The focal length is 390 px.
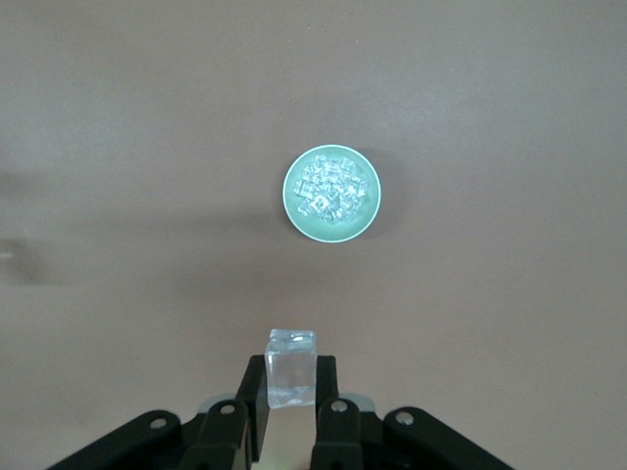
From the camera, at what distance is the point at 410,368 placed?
2.071 ft

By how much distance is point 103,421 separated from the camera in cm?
71.6

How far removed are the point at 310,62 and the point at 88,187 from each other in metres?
0.400

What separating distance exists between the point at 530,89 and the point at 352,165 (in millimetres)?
265

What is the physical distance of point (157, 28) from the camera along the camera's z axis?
1.826 feet

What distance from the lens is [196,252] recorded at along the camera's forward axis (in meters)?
0.624

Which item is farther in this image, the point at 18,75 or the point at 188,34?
the point at 18,75

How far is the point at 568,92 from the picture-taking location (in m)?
0.521

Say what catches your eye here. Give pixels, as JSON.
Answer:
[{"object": "clear cube", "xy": [292, 366]}]

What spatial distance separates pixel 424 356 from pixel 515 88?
424 mm

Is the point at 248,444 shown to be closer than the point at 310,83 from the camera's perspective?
Yes

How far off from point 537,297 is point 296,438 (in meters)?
0.469

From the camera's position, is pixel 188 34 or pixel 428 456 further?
pixel 188 34

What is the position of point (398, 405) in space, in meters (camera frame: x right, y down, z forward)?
(0.144, 0.289, 0.649)

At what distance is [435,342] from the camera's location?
2.026ft

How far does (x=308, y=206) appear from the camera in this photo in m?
0.571

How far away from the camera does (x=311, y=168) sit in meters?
0.561

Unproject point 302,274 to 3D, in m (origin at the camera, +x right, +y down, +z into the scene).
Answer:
(-0.018, 0.063, 0.615)
